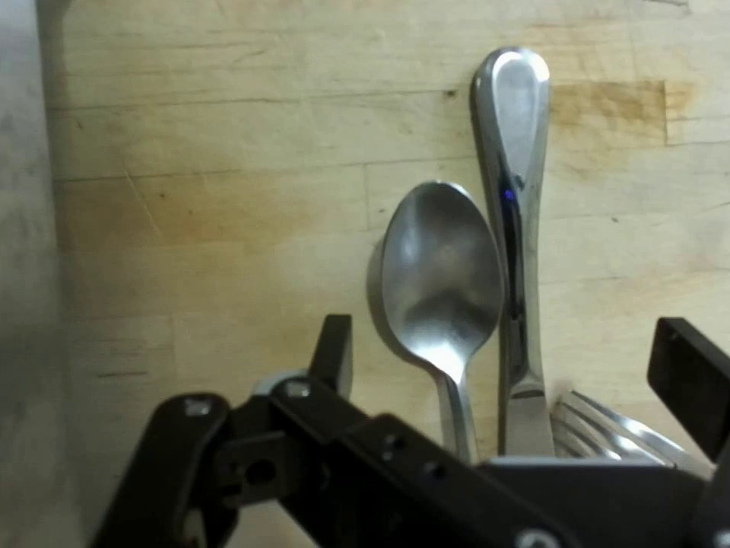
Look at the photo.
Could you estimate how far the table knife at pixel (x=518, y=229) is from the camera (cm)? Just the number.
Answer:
19.2
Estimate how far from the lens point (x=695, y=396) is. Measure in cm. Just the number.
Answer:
13.2
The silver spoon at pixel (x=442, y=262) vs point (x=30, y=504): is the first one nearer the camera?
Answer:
No
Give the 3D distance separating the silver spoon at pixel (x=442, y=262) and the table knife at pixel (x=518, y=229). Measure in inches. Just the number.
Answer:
1.2
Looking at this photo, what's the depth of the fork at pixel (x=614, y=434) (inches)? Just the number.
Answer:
7.8
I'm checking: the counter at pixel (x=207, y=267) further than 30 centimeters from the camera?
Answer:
No
